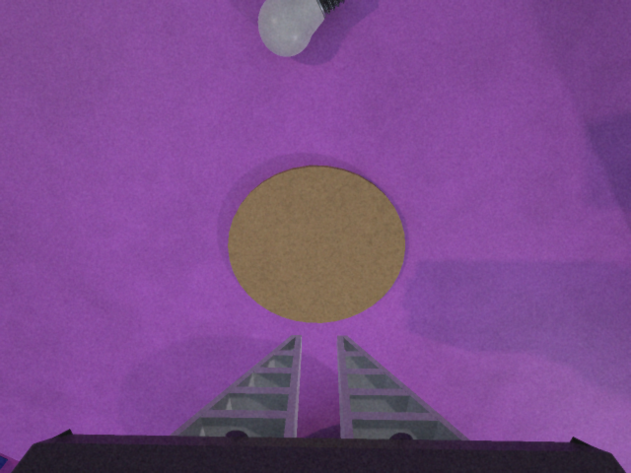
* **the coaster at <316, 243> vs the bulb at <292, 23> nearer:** The bulb.
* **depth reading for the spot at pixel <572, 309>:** 0.214 metres.
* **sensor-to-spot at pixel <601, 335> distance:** 0.224 metres.
